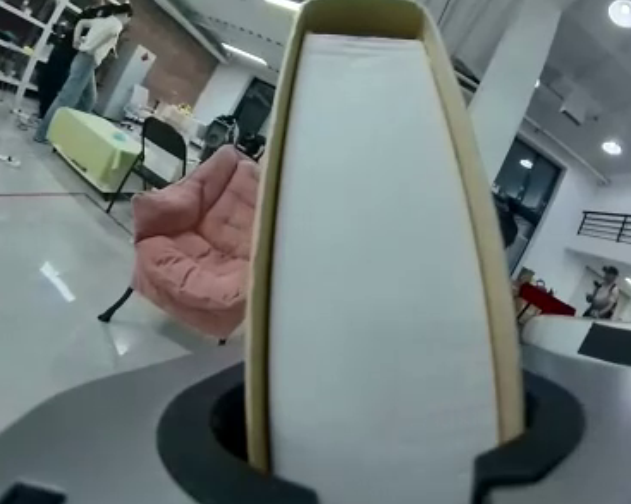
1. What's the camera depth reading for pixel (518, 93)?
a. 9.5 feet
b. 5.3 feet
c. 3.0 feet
c
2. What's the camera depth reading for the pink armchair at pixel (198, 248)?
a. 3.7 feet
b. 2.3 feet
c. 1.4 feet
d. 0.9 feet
a
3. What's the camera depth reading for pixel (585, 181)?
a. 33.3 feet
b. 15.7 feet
b
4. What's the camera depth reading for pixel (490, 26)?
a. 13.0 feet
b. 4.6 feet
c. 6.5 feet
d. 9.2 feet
b
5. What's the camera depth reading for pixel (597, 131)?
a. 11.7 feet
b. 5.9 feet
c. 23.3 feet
a
